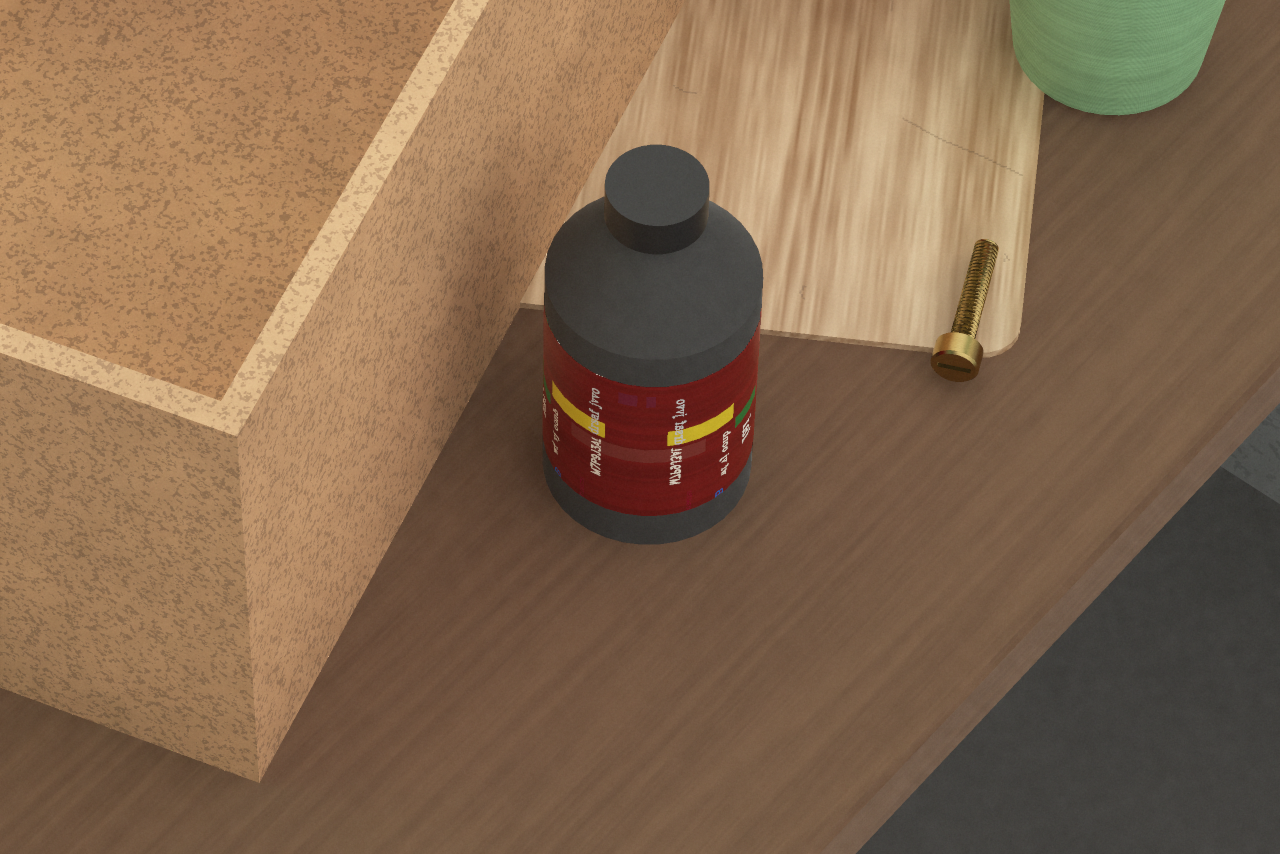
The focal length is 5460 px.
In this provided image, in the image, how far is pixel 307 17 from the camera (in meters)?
1.763

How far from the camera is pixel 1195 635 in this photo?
103.02 inches

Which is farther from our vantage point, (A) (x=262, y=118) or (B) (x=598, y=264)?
(A) (x=262, y=118)

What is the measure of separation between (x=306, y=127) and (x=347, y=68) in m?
0.028

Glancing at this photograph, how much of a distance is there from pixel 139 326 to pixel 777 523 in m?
0.208

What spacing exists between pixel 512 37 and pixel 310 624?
18.0cm

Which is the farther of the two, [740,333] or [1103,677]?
[1103,677]

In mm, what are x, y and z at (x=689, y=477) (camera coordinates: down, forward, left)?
(15, 1621, -15)

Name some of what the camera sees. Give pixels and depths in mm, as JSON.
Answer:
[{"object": "bolt", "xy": [961, 341], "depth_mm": 1671}]

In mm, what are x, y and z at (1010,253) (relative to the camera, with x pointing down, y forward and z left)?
(-54, 1712, -116)

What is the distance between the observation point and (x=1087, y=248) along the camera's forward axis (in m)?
1.717

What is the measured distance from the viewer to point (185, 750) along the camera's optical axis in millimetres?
1594

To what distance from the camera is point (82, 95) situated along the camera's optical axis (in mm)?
1742

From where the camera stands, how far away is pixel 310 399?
151.0cm

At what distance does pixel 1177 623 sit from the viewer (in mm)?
2621

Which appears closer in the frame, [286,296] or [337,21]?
[286,296]

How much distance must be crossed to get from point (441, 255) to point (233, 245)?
0.444 ft

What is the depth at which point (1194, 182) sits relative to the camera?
1734 millimetres
